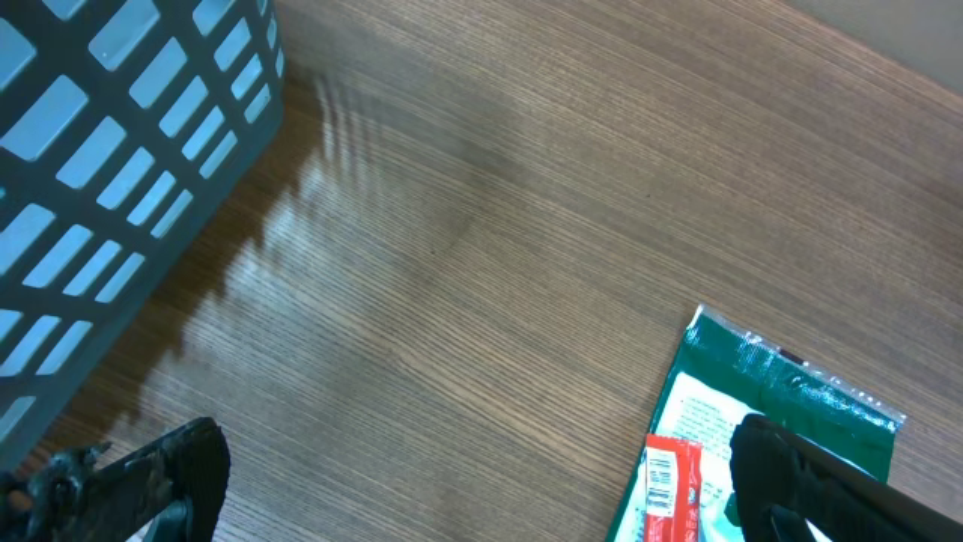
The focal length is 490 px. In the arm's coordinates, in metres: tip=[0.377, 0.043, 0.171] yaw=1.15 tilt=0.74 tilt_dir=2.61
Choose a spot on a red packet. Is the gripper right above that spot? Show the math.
Red packet: pixel (673, 476)
Spot straight below the gripper: (445, 423)
Gap right in the image ≈ 0.129 m
Gap up in the image ≈ -0.028 m
Image right, in the arm's axes = (cos(yaw), sin(yaw)) = (cos(1.15), sin(1.15)) = (0.408, 0.913)
Image up, in the arm's axes = (-sin(yaw), cos(yaw)) = (-0.913, 0.408)
Move = gap right × image right + gap up × image up = 0.129 × (0.408, 0.913) + (-0.028) × (-0.913, 0.408) = (0.078, 0.106) m
New position = tip + move = (0.377, 0.043) + (0.078, 0.106) = (0.455, 0.149) m
Length of the move = √(0.078² + 0.106²) = 0.132 m
Lined up (within 0.02 m)? 0.132 ≥ 0.02, so no
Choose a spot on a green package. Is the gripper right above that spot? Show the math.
Green package: pixel (738, 377)
Spot straight below the gripper: (445, 423)
Gap right in the image ≈ 0.175 m
Gap up in the image ≈ 0.028 m
Image right, in the arm's axes = (cos(yaw), sin(yaw)) = (cos(1.15), sin(1.15)) = (0.408, 0.913)
Image up, in the arm's axes = (-sin(yaw), cos(yaw)) = (-0.913, 0.408)
Move = gap right × image right + gap up × image up = 0.175 × (0.408, 0.913) + 0.028 × (-0.913, 0.408) = (0.046, 0.171) m
New position = tip + move = (0.377, 0.043) + (0.046, 0.171) = (0.423, 0.214) m
Length of the move = √(0.046² + 0.171²) = 0.177 m
Lined up (within 0.02 m)? 0.177 ≥ 0.02, so no
